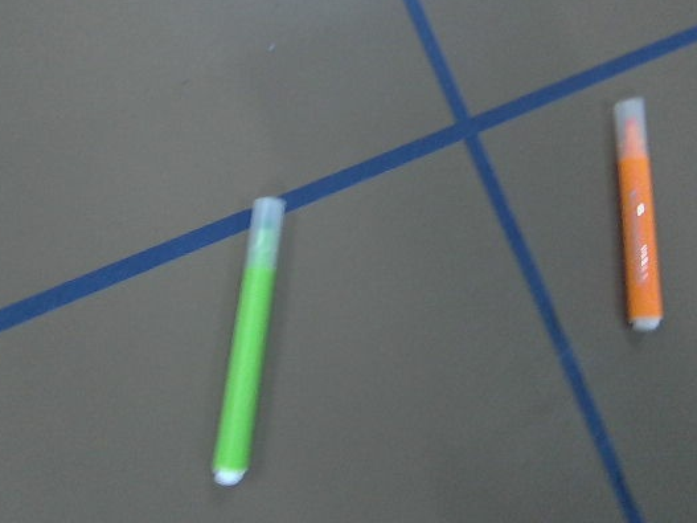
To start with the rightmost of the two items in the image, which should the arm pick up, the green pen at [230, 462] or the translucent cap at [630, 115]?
The translucent cap.

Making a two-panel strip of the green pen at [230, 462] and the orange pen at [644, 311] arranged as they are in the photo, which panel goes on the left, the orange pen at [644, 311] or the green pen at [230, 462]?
The green pen.

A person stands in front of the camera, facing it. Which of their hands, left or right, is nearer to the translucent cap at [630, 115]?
Left.

